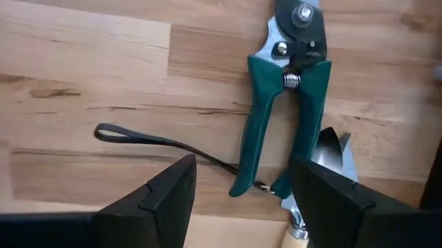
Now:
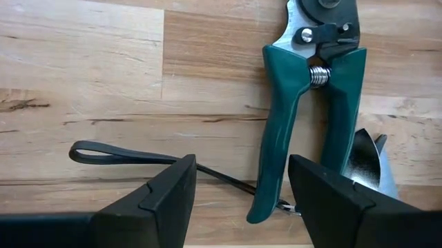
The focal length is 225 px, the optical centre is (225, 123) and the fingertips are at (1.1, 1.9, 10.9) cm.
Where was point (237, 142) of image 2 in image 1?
[224, 131]
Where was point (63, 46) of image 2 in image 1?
[91, 49]
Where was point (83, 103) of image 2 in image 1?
[105, 94]
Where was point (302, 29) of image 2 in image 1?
[278, 44]
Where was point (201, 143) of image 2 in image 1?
[196, 131]
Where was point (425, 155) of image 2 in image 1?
[386, 152]
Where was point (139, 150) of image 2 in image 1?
[148, 133]
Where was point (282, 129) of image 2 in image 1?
[258, 123]
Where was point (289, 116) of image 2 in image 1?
[264, 113]
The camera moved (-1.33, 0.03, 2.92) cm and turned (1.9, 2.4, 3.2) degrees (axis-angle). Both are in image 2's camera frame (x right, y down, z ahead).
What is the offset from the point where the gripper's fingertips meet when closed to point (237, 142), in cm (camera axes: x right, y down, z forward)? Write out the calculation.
Match in image 1: (224, 131)
Lens distortion: small
Without the rotation = (224, 131) rotated by (-1.9, -2.4, -3.2) degrees = (215, 139)
Disparity in x = 215 - 237 = -22 px
Pixels from centre = 215 - 225 = -10 px
Depth = (focal length * move right - pixels from centre * move ahead) / disparity = (225 * (-1.33) - (-10) * 2.92) / (-22) = (-299.25 - (-29.2)) / (-22) = -270.05 / (-22) = 12.3 cm
Right of the camera = (x - centre x) * depth / focal length = (237 - 225) * 12.3 / 225 = 0.7 cm
Down from the camera = (y - centre y) * depth / focal length = (142 - 123) * 12.3 / 225 = 1.0 cm
Offset = (right, down, depth) - fingertips = (0.7, 1.0, 12.3) - (1.1, 1.9, 10.9) = (-0.4, -0.9, 1.4) cm
If I closed now, would that point be between the fingertips? no
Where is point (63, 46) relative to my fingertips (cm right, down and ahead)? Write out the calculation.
Match in image 1: (91, 49)
Lens distortion: small
Without the rotation = (91, 49) rotated by (-1.9, -2.4, -3.2) degrees = (75, 63)
Disparity in y = 63 - 46 = 17 px
Pixels from centre = 63 - 123 = -60 px
Depth = (focal length * move down - pixels from centre * move ahead) / disparity = (225 * 0.03 - (-60) * 2.92) / 17 = (6.75 - (-175.2)) / 17 = 181.95 / 17 = 10.7 cm
Right of the camera: about -7.9 cm
Down from the camera: about -3.7 cm
Offset = (right, down, depth) - fingertips = (-7.9, -3.7, 10.7) - (1.1, 1.9, 10.9) = (-9.0, -5.6, -0.2) cm
If I closed now, would that point be between the fingertips? no
